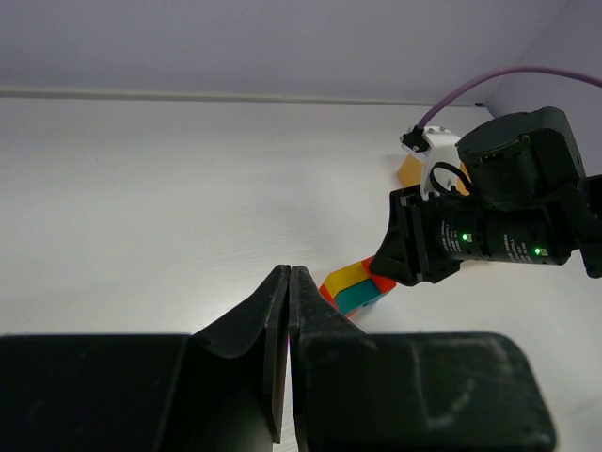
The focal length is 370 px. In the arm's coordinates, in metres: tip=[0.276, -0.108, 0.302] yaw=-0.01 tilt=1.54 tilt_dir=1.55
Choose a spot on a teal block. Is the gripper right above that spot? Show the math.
Teal block: at (364, 294)
Where the gripper would land: (217, 413)
Gap right in the image ≈ 0.154 m
Gap up in the image ≈ 0.131 m
Image right, in the arm's axes = (cos(yaw), sin(yaw)) = (cos(-0.01), sin(-0.01)) = (1.000, -0.010)
Image up, in the arm's axes = (-sin(yaw), cos(yaw)) = (0.010, 1.000)
Move = gap right · image right + gap up · image up = 0.154 · (1.000, -0.010) + 0.131 · (0.010, 1.000) = (0.155, 0.129) m
Target = tip + move = (0.276, -0.108) + (0.155, 0.129) = (0.431, 0.021) m
Length of the move = √(0.155² + 0.129²) = 0.202 m
Lined up (within 0.02 m)? 0.202 ≥ 0.02, so no
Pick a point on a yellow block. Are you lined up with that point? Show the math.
Yellow block: at (354, 273)
Where the gripper would land: (217, 413)
Gap right in the image ≈ 0.141 m
Gap up in the image ≈ 0.156 m
Image right, in the arm's axes = (cos(yaw), sin(yaw)) = (cos(-0.01), sin(-0.01)) = (1.000, -0.010)
Image up, in the arm's axes = (-sin(yaw), cos(yaw)) = (0.010, 1.000)
Move = gap right · image right + gap up · image up = 0.141 · (1.000, -0.010) + 0.156 · (0.010, 1.000) = (0.143, 0.155) m
Target = tip + move = (0.276, -0.108) + (0.143, 0.155) = (0.419, 0.047) m
Length of the move = √(0.143² + 0.155²) = 0.211 m
Lined up (within 0.02 m)? 0.211 ≥ 0.02, so no
